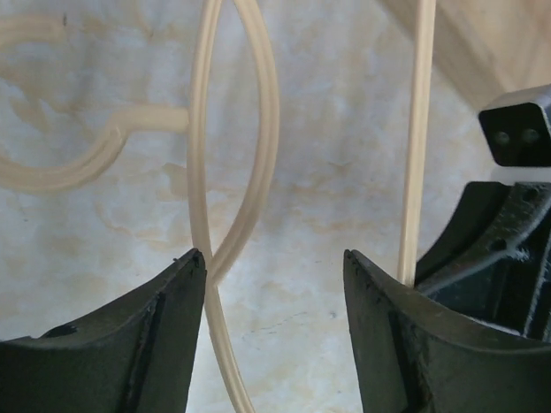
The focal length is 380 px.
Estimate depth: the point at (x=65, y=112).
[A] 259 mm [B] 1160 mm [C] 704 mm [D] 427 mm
A
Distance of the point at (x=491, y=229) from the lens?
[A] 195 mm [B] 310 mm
A
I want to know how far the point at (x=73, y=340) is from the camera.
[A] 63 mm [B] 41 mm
A
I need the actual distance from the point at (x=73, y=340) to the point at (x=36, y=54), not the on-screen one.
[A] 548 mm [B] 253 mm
B
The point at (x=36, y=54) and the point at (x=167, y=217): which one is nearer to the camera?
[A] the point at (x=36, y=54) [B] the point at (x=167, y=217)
A
